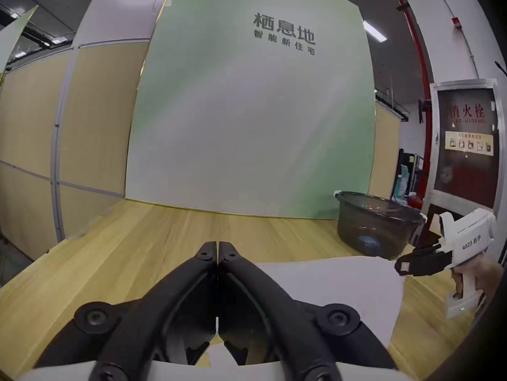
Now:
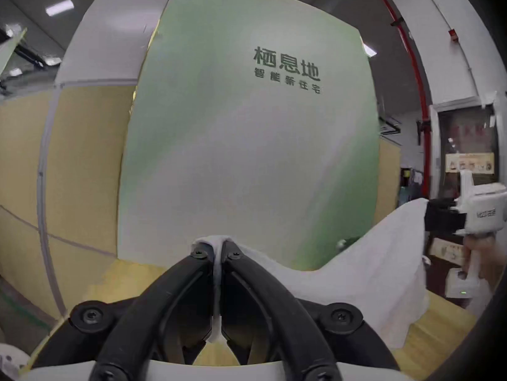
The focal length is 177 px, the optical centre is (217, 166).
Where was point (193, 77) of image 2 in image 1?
[199, 37]
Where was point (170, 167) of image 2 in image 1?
[177, 110]
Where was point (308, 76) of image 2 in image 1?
[304, 40]
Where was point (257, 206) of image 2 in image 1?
[255, 148]
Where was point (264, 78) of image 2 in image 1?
[262, 39]
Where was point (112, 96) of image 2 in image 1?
[126, 54]
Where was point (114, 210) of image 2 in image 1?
[124, 152]
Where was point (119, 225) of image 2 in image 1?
[128, 165]
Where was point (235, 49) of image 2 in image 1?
[237, 15]
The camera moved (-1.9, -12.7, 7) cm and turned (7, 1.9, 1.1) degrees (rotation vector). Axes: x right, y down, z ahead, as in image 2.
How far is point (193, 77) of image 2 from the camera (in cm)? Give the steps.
Same point in image 1: (199, 37)
Lens distortion: too large to triangulate
Depth by eye: about 57.1 cm
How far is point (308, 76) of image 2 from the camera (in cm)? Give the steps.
Same point in image 1: (304, 40)
Lens distortion: too large to triangulate
Depth by eye: about 61.9 cm
